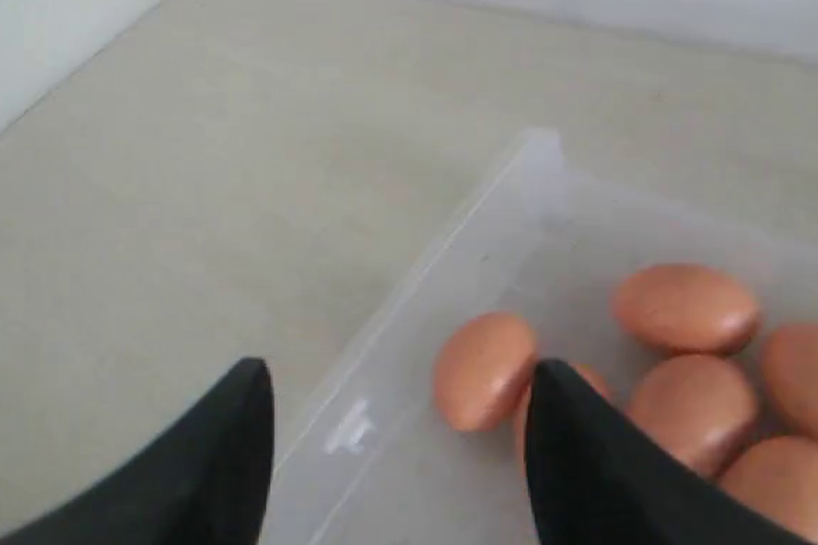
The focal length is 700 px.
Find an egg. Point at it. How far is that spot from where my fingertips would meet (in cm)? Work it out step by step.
Where the fingertips would meet: pixel (403, 407), depth ~ 12.0 cm
Egg: pixel (681, 307), depth ~ 29.3 cm
Forward = object depth - fingertip depth = 29.3 - 12.0 = 17.3 cm
Right of the fingertips ~ 11.5 cm
Down from the fingertips ~ 0.4 cm
Straight-line distance = sqrt(forward**2 + right**2 + down**2) = sqrt(17.3**2 + 11.5**2 + 0.4**2) = 20.8 cm
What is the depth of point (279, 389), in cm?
38.6
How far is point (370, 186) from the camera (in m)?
0.47
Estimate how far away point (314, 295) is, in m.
0.42
